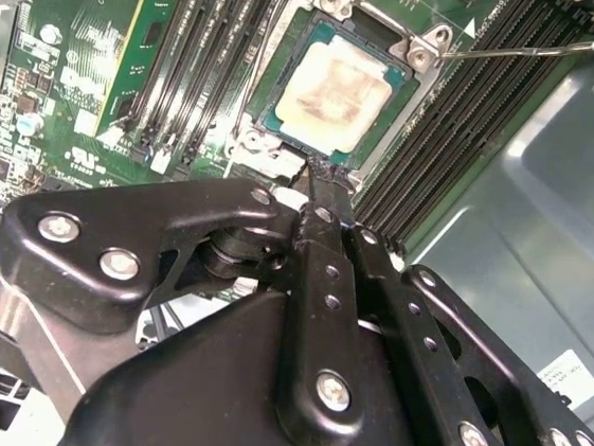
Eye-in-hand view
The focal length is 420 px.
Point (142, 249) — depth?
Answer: 2.9 inches.
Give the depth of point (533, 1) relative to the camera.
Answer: 6.9 inches.
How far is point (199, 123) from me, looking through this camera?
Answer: 7.8 inches.
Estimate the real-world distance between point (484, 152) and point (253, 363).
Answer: 7.4 inches.
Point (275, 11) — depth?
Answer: 6.8 inches.
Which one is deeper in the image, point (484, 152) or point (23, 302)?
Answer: Point (484, 152).
